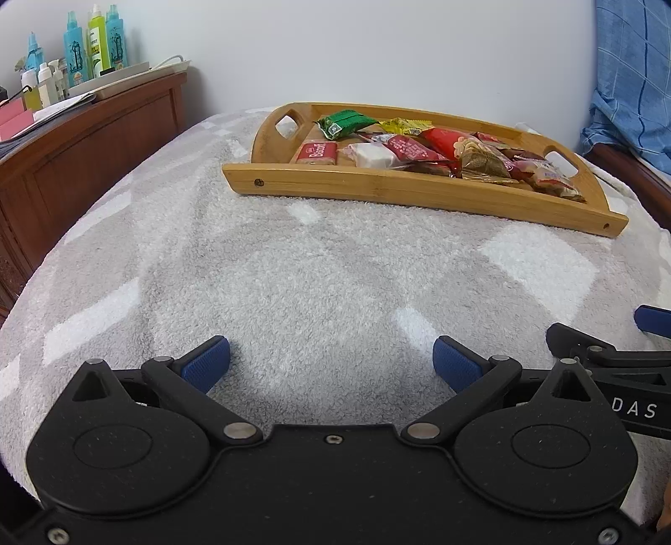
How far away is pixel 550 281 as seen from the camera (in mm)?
183

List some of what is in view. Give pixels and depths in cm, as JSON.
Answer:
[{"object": "wooden tray", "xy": [377, 186], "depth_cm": 22.8}, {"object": "dark wooden cabinet", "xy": [84, 142], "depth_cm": 30.1}, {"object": "red biscuit bar", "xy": [317, 152], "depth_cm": 27.5}, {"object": "grey-and-white checked blanket", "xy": [293, 273], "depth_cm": 18.7}]

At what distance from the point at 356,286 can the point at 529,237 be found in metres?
0.15

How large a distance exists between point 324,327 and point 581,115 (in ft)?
2.74

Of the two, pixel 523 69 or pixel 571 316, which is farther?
pixel 523 69

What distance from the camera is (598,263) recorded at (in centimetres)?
19.4

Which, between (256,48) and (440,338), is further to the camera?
(256,48)

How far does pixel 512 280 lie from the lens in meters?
0.18

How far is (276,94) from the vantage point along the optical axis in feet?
2.00

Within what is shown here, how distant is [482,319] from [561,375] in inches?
3.70

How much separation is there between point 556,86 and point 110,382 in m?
0.86

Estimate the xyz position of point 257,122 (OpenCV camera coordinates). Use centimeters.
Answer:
(-11.7, -22.0, 43.8)

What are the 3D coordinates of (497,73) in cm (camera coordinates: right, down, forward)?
(35.9, -42.0, 52.5)

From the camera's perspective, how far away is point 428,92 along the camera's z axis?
58.3 cm

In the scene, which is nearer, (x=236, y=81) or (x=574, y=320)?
(x=574, y=320)

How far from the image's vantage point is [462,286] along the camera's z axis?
0.18 meters

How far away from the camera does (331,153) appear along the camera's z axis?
10.78 inches

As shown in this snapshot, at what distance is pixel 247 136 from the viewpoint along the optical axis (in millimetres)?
379
